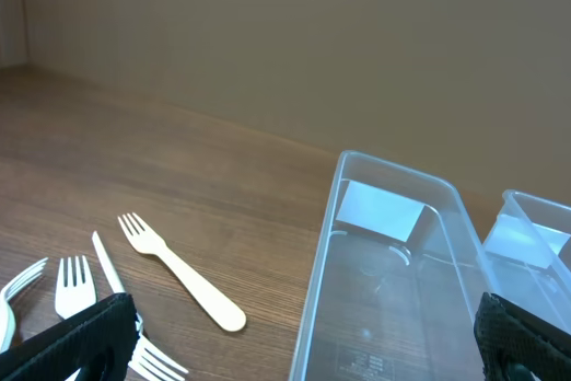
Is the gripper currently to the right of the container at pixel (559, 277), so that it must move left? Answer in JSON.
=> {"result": false}
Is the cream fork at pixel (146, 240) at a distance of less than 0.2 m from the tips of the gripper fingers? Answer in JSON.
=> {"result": false}
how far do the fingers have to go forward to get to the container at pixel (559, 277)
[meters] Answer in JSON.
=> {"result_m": 0.189}
